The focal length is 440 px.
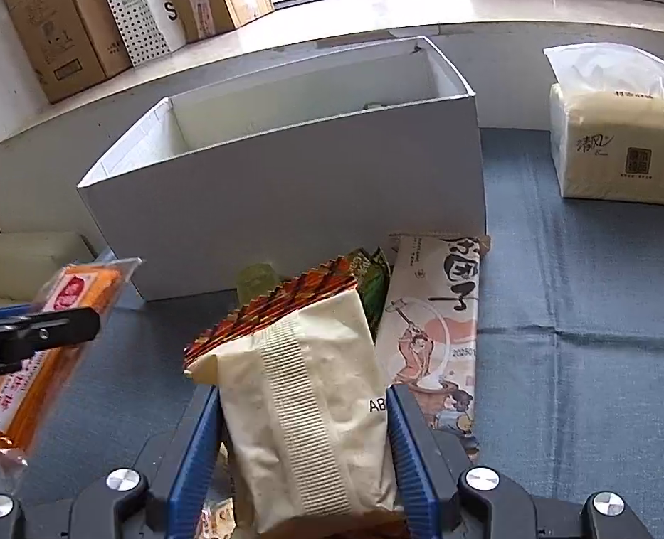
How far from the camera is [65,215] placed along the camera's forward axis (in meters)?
0.820

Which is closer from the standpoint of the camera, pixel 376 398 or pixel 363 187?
pixel 376 398

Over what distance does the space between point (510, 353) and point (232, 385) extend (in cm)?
18.6

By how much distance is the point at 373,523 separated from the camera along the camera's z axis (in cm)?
9.2

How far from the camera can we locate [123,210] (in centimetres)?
29.8

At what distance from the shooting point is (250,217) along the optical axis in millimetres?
300

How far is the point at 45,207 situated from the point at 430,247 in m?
0.897

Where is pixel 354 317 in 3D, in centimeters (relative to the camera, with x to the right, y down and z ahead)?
(0.6, 1.4, 12.6)

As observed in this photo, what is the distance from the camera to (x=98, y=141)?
0.650 meters

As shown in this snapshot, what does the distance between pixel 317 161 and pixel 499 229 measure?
0.157 m

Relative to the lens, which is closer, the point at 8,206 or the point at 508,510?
the point at 508,510

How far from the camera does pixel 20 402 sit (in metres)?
0.173

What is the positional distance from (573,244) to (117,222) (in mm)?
347

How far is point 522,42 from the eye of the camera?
386 mm

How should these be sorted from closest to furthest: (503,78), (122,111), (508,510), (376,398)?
(508,510) → (376,398) → (503,78) → (122,111)

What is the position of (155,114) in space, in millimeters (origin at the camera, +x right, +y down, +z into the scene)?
(-183, -166, 416)

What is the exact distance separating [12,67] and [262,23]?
605 millimetres

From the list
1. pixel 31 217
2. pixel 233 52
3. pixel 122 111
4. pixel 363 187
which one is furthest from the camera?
pixel 31 217

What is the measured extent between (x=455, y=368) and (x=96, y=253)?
0.887 metres

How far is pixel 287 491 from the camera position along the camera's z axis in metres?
0.095

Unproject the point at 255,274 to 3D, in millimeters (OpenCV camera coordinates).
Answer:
(-54, 3, 306)

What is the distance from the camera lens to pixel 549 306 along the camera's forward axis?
261 mm

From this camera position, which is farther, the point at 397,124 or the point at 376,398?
the point at 397,124
